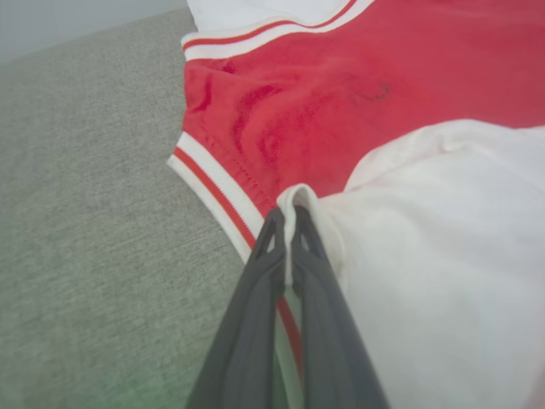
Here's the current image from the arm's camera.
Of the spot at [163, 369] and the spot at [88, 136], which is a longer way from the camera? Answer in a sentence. The spot at [88, 136] lies farther out.
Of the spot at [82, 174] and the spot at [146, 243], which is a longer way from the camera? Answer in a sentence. The spot at [82, 174] lies farther out.
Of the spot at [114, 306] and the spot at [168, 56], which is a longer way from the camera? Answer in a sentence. The spot at [168, 56] lies farther out.
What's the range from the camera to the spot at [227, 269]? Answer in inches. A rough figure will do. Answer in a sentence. It's 4 in away.
